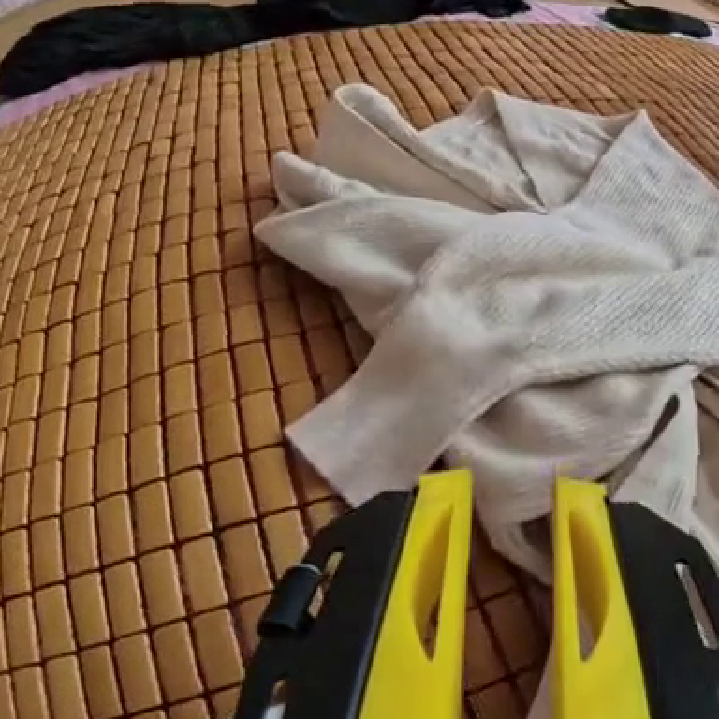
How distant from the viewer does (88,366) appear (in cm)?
45.7

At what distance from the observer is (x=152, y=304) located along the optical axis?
48.8 centimetres

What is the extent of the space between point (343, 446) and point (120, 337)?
0.246 metres

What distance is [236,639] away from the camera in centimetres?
30.5

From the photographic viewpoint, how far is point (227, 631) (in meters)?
0.308

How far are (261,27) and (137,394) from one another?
0.777 m

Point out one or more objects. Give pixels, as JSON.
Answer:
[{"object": "bamboo mat", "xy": [42, 343]}, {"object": "beige coat", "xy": [566, 304]}, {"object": "black garment", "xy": [266, 6]}]

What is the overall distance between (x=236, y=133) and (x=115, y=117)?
24.7 cm

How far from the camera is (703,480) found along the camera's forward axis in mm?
308

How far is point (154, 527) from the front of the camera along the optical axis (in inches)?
14.00

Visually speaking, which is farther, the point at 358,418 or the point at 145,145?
the point at 145,145

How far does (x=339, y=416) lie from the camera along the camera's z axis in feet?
1.225

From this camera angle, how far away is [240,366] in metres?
0.433

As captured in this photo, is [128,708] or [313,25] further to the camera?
[313,25]

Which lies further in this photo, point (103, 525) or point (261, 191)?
point (261, 191)

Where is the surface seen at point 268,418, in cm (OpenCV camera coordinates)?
(-6.9, 4.2, 40.0)

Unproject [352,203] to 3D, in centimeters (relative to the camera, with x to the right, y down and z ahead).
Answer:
(-0.9, -12.8, 43.6)

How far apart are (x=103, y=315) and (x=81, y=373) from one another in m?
0.063
